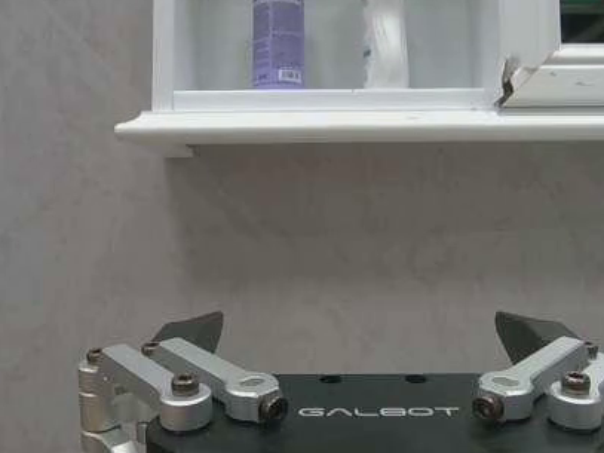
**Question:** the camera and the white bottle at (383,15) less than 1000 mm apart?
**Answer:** yes

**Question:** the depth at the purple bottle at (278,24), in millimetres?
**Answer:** 478 mm

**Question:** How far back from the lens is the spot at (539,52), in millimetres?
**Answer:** 435 mm

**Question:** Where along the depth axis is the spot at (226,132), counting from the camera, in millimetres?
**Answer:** 441 mm

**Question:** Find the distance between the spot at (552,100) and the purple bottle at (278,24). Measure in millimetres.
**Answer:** 229 mm

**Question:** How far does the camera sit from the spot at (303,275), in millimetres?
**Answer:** 563 mm

